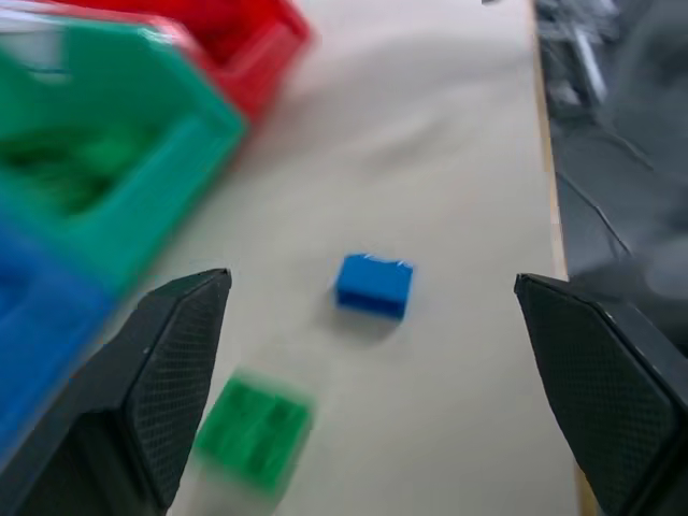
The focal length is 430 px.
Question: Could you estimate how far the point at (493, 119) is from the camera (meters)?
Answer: 0.287

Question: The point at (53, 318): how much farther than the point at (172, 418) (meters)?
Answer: 0.089

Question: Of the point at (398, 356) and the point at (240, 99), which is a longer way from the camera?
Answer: point at (240, 99)

